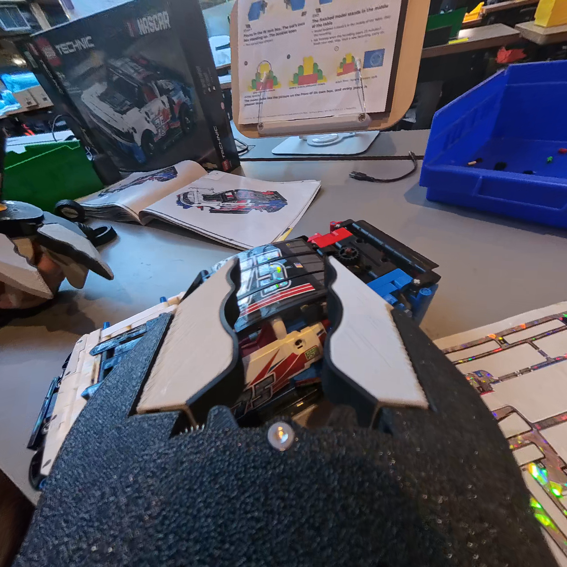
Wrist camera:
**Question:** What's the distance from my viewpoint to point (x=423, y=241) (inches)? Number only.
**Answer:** 10.8

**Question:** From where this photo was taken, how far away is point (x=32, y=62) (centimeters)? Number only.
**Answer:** 51.3

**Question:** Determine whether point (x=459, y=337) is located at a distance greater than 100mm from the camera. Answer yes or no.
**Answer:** Yes.

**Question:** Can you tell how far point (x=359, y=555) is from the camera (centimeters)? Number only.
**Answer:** 3.7

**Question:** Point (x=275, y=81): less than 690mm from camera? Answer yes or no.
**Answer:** Yes.

